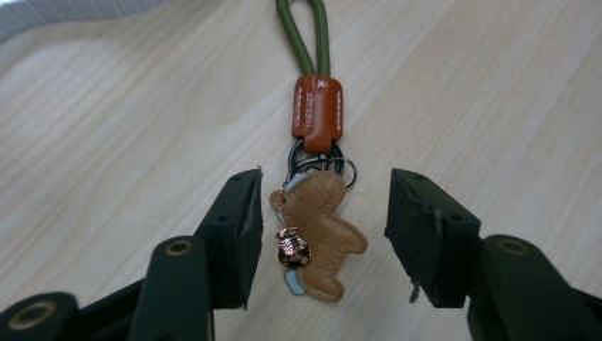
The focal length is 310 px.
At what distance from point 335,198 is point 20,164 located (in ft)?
0.51

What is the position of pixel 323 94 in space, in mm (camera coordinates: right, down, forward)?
(11, -37, 150)

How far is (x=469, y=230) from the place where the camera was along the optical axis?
6.9cm

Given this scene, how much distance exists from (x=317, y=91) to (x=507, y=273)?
0.11 m

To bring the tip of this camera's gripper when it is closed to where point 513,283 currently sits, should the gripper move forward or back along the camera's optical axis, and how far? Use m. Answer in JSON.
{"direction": "back", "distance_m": 0.058}

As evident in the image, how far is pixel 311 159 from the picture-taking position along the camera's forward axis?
14.8 cm

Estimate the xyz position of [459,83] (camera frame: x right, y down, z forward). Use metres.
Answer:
(0.088, -0.048, 0.170)

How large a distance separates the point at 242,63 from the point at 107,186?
0.09 meters

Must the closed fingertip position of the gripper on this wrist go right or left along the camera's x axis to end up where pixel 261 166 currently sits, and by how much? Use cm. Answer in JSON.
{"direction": "left", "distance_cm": 2.9}

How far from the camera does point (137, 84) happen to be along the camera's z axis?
0.16 m

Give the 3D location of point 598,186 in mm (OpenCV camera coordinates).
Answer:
(154, 8, 158)

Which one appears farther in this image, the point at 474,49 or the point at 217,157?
the point at 474,49

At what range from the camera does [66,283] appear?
5.41 inches

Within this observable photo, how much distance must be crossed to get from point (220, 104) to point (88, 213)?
0.08 meters

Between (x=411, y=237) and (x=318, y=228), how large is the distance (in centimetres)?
5.6

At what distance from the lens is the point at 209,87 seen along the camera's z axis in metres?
0.16

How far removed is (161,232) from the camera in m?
0.14

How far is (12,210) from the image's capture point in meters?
0.14

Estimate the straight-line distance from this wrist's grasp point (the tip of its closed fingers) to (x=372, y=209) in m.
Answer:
0.05

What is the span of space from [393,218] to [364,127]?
75 millimetres

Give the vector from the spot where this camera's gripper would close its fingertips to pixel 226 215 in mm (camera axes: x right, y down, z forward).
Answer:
(-27, 3, -40)

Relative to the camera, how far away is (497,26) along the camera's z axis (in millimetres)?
180

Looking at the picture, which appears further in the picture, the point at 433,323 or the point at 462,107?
the point at 462,107

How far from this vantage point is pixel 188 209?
0.15 meters

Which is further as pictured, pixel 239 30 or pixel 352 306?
pixel 239 30
